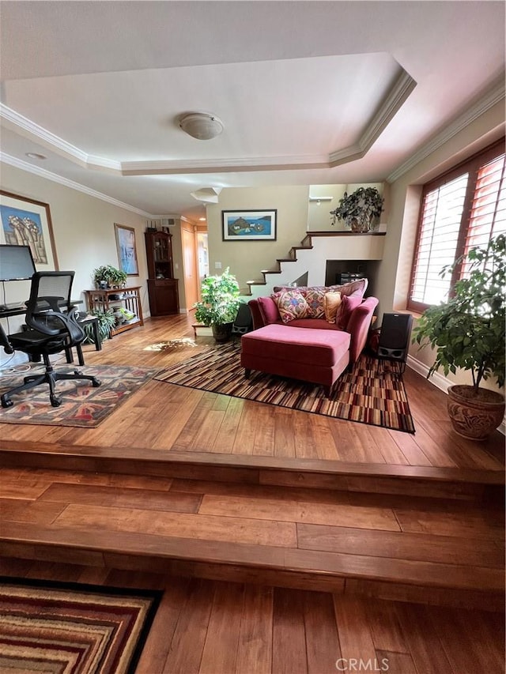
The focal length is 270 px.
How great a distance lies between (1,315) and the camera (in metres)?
2.58

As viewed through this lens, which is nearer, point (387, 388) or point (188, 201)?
point (387, 388)

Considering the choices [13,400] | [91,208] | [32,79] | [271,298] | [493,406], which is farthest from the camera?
[91,208]

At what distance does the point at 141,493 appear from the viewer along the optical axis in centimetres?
148

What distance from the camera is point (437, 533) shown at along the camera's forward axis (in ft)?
4.10

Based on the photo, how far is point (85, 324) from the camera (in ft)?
11.4

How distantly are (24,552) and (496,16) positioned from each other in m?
3.37

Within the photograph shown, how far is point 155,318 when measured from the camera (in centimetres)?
618

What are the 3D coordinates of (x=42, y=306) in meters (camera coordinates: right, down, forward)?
(-1.70, -0.25, 2.17)

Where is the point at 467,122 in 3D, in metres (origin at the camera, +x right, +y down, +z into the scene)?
(1.68, -1.67, 2.10)

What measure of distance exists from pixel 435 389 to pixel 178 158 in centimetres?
382

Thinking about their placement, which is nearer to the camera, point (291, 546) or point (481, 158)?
point (291, 546)

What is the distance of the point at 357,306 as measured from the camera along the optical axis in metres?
2.66

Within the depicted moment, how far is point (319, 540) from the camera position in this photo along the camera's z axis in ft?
3.98

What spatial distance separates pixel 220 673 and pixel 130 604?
0.44 metres

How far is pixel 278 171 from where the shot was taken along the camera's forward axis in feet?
11.3

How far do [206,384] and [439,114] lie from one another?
293cm

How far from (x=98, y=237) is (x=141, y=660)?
5.13 metres

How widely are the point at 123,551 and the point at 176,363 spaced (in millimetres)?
2078

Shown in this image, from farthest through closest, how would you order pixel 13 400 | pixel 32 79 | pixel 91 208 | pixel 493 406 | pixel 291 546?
pixel 91 208
pixel 13 400
pixel 32 79
pixel 493 406
pixel 291 546

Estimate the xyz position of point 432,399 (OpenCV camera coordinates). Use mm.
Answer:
(1498, 520, 2242)

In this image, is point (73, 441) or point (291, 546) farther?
point (73, 441)

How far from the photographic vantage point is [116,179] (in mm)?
3668
